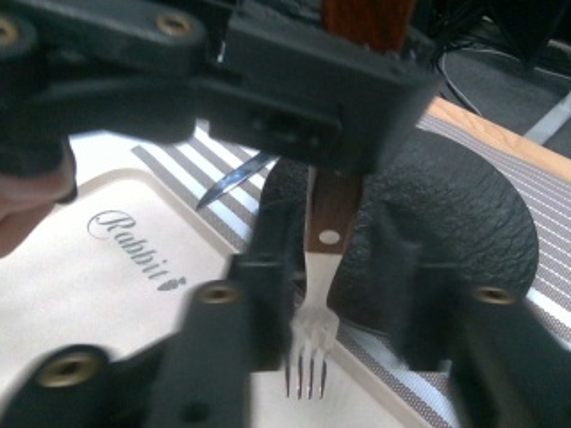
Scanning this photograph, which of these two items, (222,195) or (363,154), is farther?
(222,195)

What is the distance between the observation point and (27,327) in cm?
25.6

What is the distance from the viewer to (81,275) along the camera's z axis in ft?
0.92

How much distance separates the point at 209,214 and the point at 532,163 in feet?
1.08

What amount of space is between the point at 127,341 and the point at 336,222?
0.695 ft

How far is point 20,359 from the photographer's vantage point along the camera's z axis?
243mm

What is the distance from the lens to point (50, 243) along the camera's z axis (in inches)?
11.74

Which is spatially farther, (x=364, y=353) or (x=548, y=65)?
(x=548, y=65)

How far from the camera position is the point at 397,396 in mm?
221

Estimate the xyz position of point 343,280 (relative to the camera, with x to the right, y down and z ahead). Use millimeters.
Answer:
(40, 46, 267)

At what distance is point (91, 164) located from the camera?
35.9cm

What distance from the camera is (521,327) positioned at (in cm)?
6.1

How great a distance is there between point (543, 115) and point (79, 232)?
5.459ft

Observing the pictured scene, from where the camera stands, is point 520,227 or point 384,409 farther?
point 520,227

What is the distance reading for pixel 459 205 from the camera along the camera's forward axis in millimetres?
311

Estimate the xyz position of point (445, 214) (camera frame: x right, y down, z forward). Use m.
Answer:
(0.128, 0.001, 0.307)

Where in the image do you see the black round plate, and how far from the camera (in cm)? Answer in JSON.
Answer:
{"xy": [452, 222], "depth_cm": 30.2}

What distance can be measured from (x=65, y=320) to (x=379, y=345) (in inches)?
8.18

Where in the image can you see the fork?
[314, 295]
